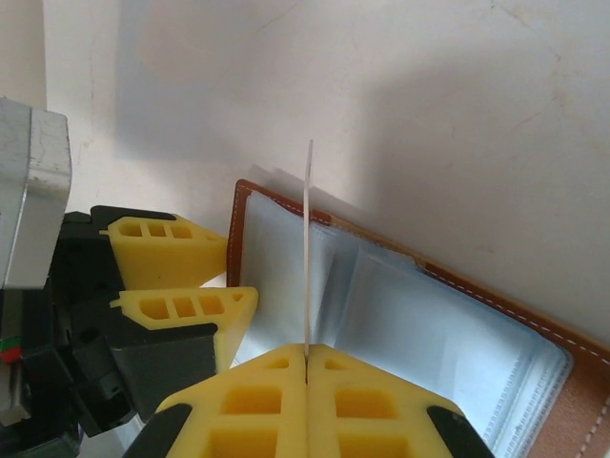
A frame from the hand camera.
### In a selfie-style mirrored version of this photo, is the card holder at (429, 325) on the right side?
no

### To centre the card holder at (429, 325) by extending the frame, which side should I extend, left or right?
right

